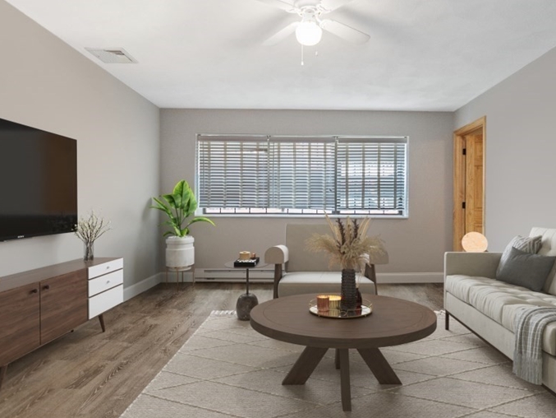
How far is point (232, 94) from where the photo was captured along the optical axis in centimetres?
565

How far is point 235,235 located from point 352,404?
14.0 feet

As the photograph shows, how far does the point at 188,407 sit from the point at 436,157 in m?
5.18

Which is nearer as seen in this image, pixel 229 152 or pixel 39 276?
pixel 39 276

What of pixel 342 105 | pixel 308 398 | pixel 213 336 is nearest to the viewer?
pixel 308 398

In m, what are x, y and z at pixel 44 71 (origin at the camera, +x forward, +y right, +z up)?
(3.74, -1.90, 1.13)

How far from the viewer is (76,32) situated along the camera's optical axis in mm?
3756

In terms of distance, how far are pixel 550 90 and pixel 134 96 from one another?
15.2ft

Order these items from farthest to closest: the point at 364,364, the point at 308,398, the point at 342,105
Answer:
the point at 342,105 → the point at 364,364 → the point at 308,398

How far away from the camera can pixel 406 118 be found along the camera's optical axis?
638 centimetres

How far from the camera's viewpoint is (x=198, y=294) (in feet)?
18.5

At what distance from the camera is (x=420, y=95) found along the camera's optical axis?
17.9 feet

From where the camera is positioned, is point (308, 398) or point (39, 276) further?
point (39, 276)

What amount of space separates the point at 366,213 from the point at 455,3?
383cm

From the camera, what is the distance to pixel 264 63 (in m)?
4.40

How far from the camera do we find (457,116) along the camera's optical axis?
617cm

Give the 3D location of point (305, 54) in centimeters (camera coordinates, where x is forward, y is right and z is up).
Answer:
(413, 27, 146)

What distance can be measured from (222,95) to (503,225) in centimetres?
378

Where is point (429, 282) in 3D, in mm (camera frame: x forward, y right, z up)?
(6270, 2252, -1086)

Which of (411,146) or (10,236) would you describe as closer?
(10,236)

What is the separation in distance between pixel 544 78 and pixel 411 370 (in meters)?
2.93

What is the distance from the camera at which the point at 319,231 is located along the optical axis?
482 cm

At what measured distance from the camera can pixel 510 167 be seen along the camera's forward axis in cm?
455
